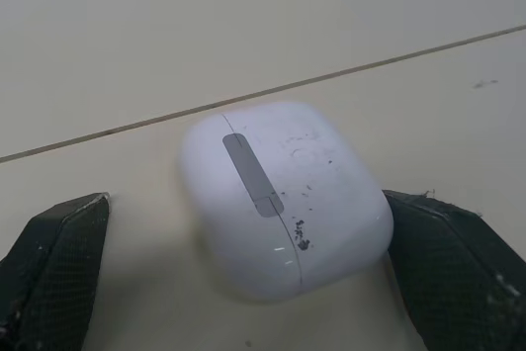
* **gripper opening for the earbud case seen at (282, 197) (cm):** 4
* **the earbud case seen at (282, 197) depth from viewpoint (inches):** 3
